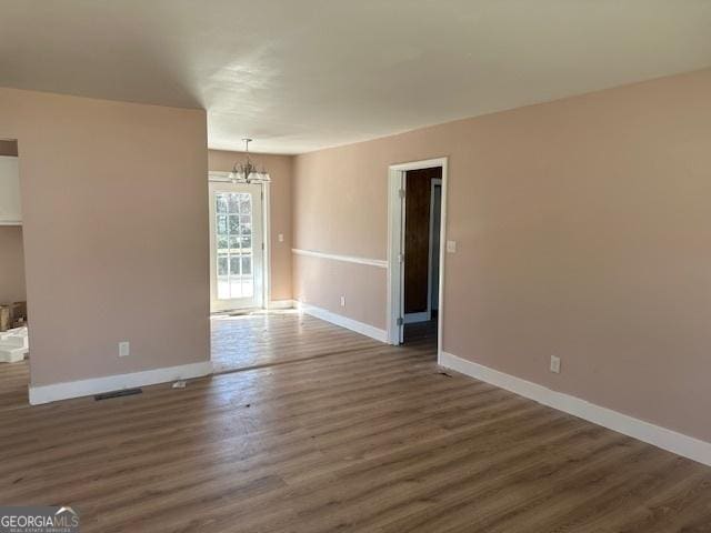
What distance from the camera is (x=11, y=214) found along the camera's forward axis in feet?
14.0

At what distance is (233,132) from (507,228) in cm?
314

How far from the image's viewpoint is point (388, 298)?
5707 mm

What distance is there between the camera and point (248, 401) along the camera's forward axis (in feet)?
12.7

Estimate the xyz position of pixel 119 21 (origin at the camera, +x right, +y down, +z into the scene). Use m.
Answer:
(-1.11, -1.15, 2.27)

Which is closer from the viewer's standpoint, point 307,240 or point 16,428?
point 16,428

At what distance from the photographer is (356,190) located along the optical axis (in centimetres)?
616

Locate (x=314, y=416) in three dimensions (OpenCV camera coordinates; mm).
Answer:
(-300, 1114, 3588)

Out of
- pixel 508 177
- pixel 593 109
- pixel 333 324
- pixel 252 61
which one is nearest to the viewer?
pixel 252 61

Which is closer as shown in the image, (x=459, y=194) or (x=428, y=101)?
(x=428, y=101)

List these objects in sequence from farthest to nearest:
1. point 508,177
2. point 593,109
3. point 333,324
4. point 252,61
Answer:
point 333,324 → point 508,177 → point 593,109 → point 252,61

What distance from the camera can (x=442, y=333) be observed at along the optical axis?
489cm

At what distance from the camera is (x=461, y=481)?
8.98ft

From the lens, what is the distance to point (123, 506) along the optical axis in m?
2.46

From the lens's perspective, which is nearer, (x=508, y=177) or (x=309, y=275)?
(x=508, y=177)

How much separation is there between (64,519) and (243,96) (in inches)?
115

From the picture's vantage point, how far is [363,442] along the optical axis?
3195 millimetres

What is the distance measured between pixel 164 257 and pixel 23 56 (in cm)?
182

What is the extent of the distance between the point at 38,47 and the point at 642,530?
399 cm

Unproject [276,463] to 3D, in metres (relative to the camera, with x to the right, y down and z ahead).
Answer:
(-0.48, 1.18, 2.91)

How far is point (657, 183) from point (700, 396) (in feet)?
4.46

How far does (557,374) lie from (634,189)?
4.94ft

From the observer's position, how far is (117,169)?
395cm
